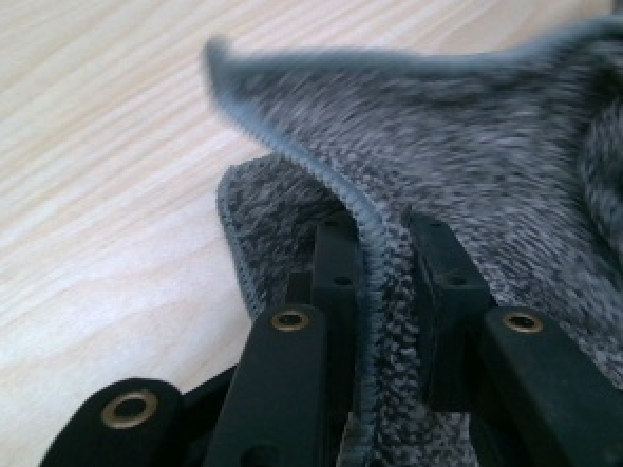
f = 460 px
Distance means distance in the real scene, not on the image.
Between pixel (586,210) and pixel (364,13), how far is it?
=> Approx. 12.2 cm
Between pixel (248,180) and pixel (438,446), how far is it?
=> Approx. 9.5 cm
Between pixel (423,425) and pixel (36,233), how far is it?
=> Approx. 13.1 cm
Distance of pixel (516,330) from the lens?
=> Approx. 6.6 cm
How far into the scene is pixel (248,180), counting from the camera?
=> Approx. 14.9 cm
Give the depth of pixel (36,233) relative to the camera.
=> Approx. 15.0 cm
